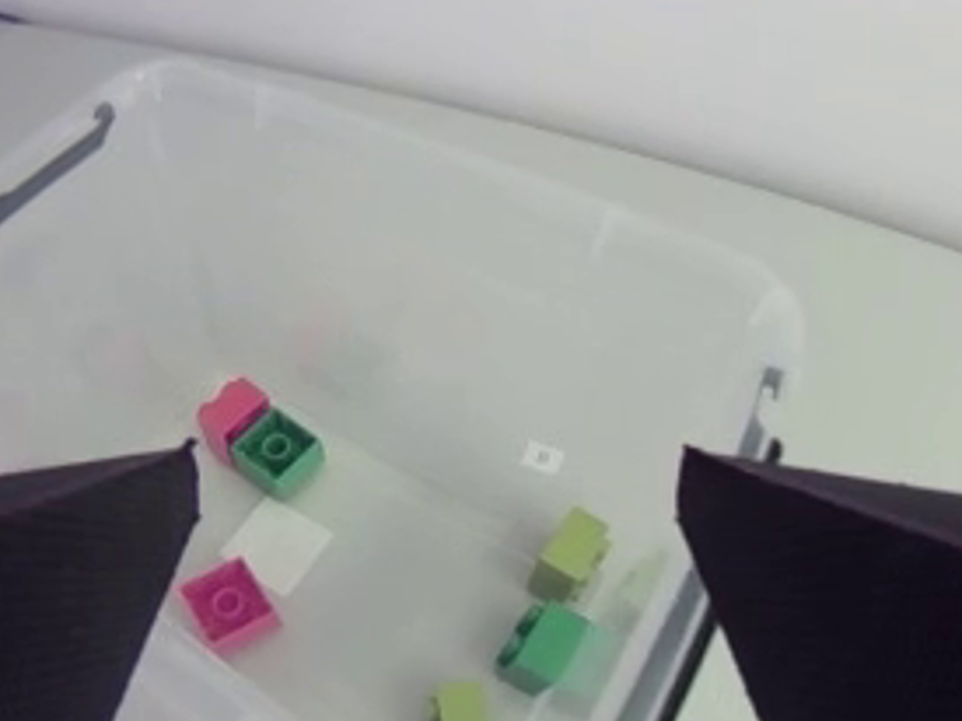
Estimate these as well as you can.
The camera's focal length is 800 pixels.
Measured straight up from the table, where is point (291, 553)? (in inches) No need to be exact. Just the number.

0

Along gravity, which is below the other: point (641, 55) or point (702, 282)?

point (641, 55)

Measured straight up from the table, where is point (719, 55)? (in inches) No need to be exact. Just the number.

4

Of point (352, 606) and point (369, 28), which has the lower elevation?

point (352, 606)

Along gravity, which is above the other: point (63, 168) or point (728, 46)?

point (63, 168)

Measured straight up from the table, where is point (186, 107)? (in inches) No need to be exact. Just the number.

6

